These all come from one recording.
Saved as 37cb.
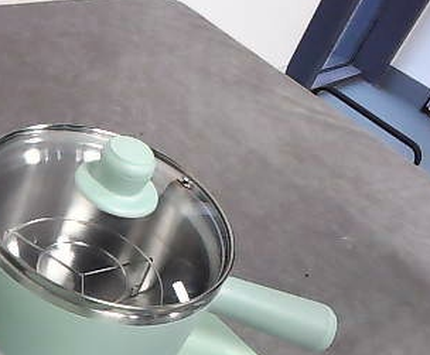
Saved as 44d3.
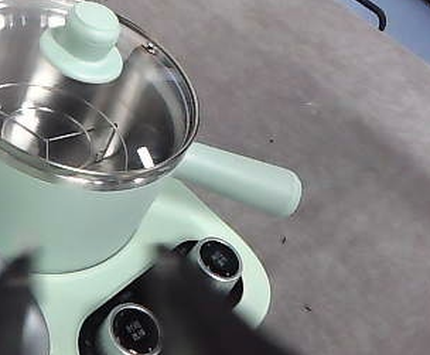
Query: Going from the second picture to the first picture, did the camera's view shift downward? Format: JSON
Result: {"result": "no"}
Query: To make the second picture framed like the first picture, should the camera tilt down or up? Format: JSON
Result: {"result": "up"}
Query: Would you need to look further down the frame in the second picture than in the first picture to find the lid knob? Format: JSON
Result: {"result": "no"}
